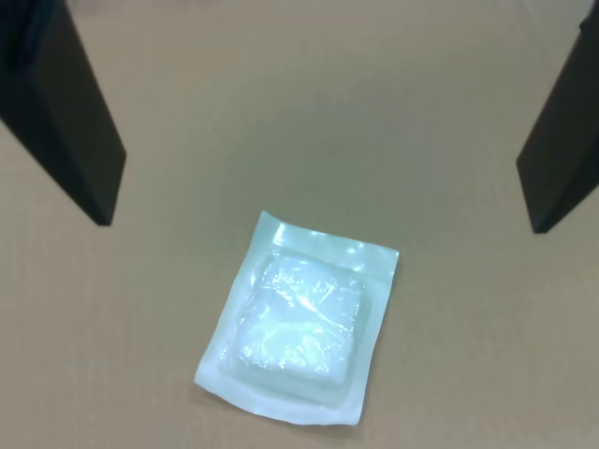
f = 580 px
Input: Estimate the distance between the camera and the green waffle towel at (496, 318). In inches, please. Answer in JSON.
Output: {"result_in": null}
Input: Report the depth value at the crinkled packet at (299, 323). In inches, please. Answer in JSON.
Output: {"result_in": 9.2}
